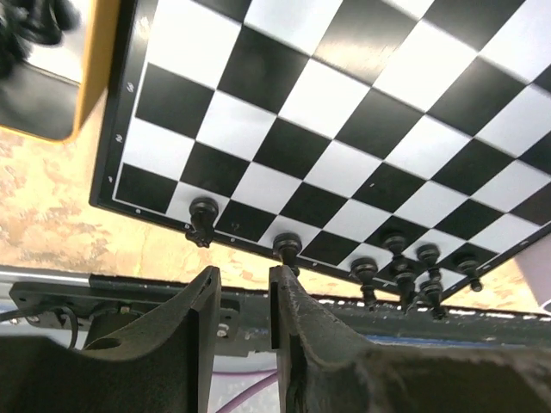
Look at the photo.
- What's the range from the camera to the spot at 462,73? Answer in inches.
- Approx. 6.4 inches
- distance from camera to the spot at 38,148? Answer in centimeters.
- Approx. 21.4 centimeters
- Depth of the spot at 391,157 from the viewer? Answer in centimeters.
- Approx. 19.7 centimeters
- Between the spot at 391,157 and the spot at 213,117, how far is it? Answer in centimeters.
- Approx. 9.4 centimeters
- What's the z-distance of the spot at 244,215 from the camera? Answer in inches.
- Approx. 9.1 inches
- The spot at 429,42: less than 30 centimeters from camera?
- Yes
